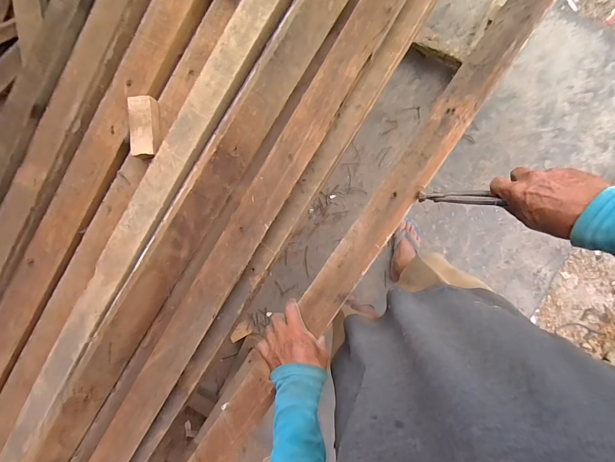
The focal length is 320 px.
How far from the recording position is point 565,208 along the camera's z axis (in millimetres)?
362

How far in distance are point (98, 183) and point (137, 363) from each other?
0.307 m

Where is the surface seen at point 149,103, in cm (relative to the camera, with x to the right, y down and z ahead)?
(-24.4, -19.7, 48.7)

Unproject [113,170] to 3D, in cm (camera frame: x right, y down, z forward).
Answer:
(-31.9, -9.9, 52.0)

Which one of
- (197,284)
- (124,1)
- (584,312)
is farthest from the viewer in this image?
(584,312)

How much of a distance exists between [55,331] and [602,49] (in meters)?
1.885

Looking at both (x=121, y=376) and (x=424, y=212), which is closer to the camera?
(x=121, y=376)

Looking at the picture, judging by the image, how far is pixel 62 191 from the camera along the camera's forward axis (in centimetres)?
51.7

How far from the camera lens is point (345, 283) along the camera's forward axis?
0.513 m

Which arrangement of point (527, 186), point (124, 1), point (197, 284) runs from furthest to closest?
point (124, 1) → point (197, 284) → point (527, 186)

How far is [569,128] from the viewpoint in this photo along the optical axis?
1215 millimetres

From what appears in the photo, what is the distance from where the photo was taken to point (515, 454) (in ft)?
0.677

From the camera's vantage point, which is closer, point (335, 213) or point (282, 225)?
point (282, 225)

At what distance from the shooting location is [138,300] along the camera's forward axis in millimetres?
493

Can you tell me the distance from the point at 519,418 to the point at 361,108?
0.445m

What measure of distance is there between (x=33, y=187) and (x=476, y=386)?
773mm

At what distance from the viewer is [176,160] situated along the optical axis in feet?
1.571

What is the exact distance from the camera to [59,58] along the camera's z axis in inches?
22.84

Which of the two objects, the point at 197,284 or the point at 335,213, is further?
the point at 335,213

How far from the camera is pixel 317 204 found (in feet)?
4.276

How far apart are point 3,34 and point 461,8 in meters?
1.657

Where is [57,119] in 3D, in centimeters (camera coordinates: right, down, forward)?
(-47.3, -21.1, 59.8)

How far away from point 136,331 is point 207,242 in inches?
7.34
